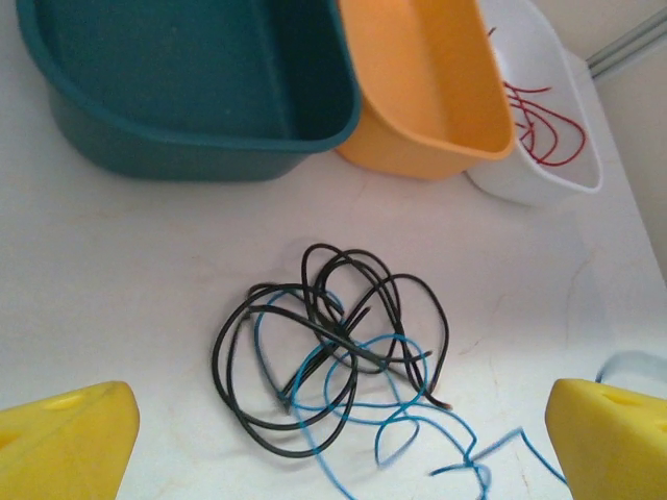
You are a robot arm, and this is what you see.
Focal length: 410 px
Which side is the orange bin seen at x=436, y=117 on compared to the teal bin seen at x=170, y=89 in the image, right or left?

right

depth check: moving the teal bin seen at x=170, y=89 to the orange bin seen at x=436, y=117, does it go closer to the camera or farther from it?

farther

